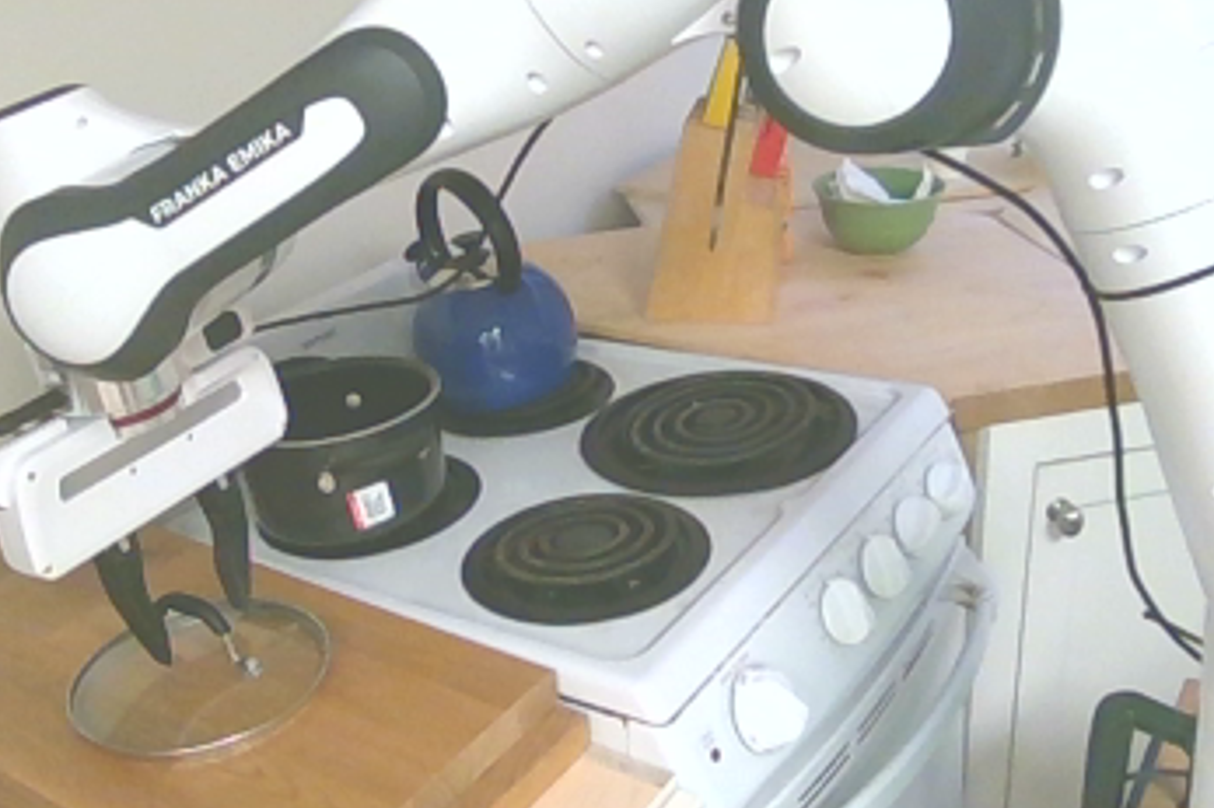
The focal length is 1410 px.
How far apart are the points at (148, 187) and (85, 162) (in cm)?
13.6
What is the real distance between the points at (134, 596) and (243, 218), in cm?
31.5
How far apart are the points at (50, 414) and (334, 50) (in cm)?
31.6
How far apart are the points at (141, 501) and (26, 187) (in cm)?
20.0
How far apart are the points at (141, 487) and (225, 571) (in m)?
0.107
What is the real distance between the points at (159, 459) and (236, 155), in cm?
28.2
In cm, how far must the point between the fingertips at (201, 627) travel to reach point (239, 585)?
3.6
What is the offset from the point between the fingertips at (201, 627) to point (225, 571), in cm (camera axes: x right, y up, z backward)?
1.3, 3.5, -1.2
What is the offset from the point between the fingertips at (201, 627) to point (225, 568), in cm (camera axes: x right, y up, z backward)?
1.3, 3.7, -1.0
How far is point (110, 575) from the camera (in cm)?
84.7
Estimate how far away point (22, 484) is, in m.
0.778
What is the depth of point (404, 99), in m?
0.613
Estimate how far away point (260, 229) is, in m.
0.643
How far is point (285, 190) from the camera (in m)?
0.635
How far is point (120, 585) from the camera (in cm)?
84.7
